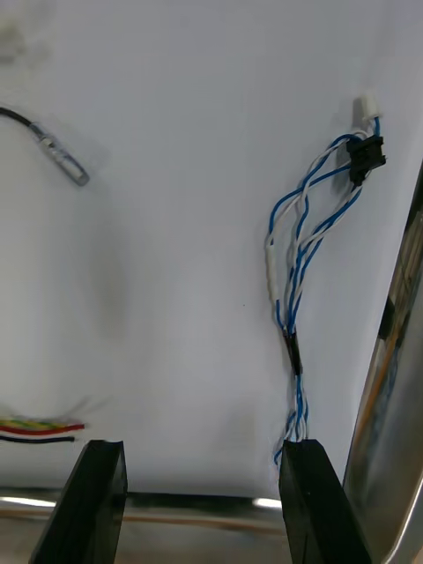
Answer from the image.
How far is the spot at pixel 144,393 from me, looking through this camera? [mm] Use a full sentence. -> The camera sees the spot at pixel 144,393 at a depth of 143 mm.
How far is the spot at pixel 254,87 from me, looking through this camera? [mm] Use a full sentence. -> The camera sees the spot at pixel 254,87 at a depth of 106 mm.
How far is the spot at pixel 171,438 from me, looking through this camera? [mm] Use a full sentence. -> The camera sees the spot at pixel 171,438 at a depth of 151 mm.
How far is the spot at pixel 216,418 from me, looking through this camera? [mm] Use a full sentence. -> The camera sees the spot at pixel 216,418 at a depth of 148 mm.
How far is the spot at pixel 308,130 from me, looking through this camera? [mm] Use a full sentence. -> The camera sees the spot at pixel 308,130 at a depth of 110 mm.
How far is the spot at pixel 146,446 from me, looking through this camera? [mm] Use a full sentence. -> The camera sees the spot at pixel 146,446 at a depth of 153 mm.
